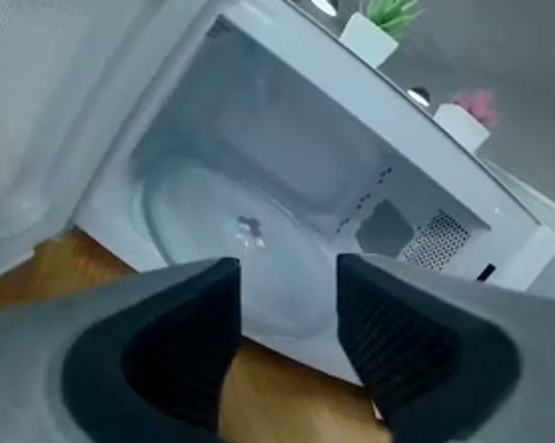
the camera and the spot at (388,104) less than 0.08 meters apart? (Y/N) N
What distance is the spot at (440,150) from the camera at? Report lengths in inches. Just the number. 7.8
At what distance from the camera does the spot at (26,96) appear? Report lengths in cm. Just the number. 10.0
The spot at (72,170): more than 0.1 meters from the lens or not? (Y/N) Y
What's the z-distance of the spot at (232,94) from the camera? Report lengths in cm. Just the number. 42.1
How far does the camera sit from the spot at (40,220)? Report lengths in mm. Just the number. 175
